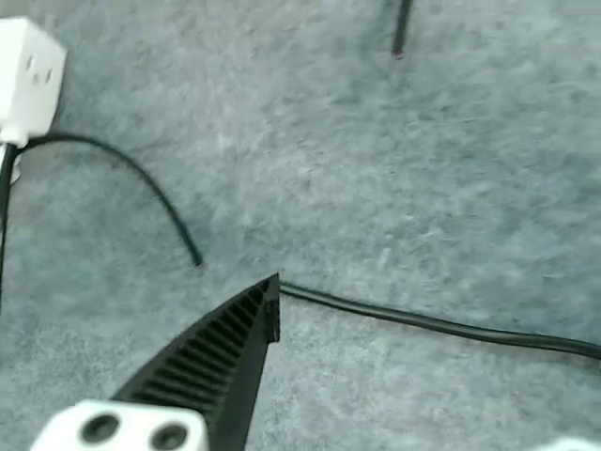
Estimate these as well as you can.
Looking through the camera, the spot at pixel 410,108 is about 182 mm away.
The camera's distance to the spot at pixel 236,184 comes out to 197 mm.
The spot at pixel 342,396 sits 182 mm from the camera.
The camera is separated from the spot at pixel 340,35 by 190 mm.
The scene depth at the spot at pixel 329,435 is 183 mm.
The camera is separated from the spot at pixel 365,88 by 186 mm.
